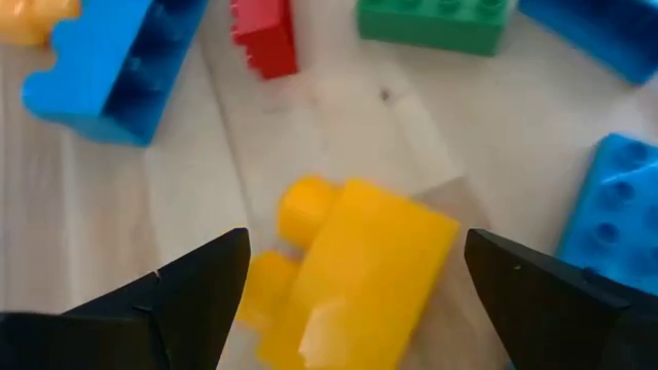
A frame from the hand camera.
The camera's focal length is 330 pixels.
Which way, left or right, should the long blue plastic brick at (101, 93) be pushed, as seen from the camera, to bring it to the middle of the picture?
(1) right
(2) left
1
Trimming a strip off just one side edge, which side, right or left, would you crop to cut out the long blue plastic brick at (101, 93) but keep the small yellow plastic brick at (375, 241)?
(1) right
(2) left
2
